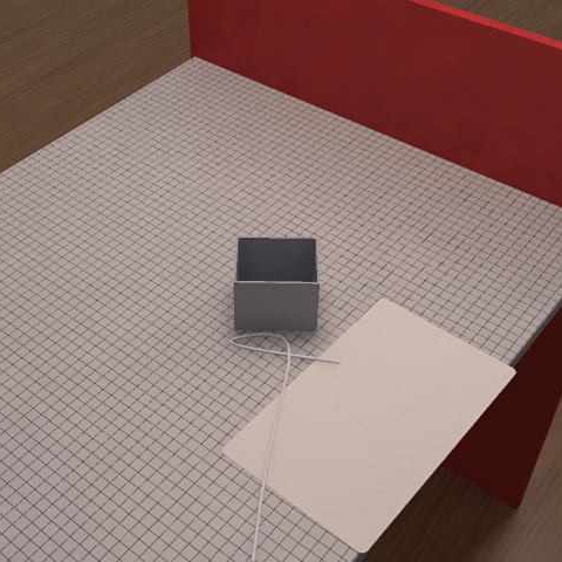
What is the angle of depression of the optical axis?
44°
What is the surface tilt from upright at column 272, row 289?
0°
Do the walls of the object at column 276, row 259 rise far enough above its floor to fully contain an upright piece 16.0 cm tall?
No
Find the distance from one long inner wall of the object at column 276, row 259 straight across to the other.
8.8 cm
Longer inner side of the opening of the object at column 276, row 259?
10.8 cm
